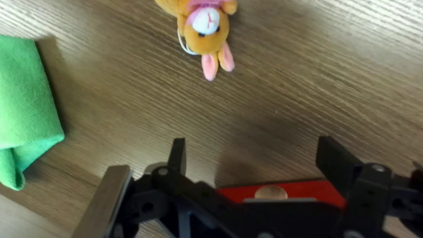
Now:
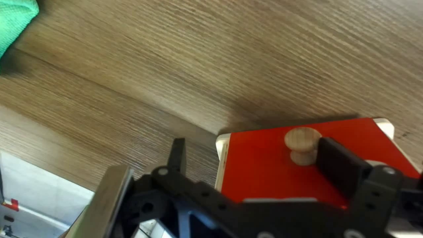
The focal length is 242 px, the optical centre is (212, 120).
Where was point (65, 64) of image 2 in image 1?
[80, 174]
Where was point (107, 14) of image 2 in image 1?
[118, 140]
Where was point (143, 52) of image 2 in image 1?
hidden
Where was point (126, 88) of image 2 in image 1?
hidden
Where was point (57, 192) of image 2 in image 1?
out of view
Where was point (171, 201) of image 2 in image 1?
on the gripper
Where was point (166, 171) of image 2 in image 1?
on the gripper
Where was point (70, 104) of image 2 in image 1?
[79, 205]
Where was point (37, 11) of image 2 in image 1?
[63, 138]
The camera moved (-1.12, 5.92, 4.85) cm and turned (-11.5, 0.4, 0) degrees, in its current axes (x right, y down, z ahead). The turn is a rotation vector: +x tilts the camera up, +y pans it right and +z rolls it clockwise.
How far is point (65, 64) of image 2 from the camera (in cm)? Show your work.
Same point in image 1: (80, 174)
Lens distortion: small
With the camera's turn undone = (80, 174) rotated by (11.5, -0.4, 0) degrees = (81, 125)
Parallax in y = 125 - 64 = 61 px
Pixels from centre = 125 - 120 = 5 px
Depth = (focal length × move down - pixels from centre × move ahead) / parallax = (242 × 5.92 - 5 × 4.85) / 61 = (1432.64 - 24.25) / 61 = 1408.39 / 61 = 23.1 cm
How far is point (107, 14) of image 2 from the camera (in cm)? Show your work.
Same point in image 1: (118, 140)
Lens distortion: small
With the camera's turn undone = (118, 140) rotated by (11.5, -0.4, 0) degrees = (116, 91)
Parallax in y = 91 - 14 = 77 px
Pixels from centre = 91 - 120 = -29 px
Depth = (focal length × move down - pixels from centre × move ahead) / parallax = (242 × 5.92 - (-29) × 4.85) / 77 = (1432.64 - (-140.65)) / 77 = 1573.29 / 77 = 20.4 cm
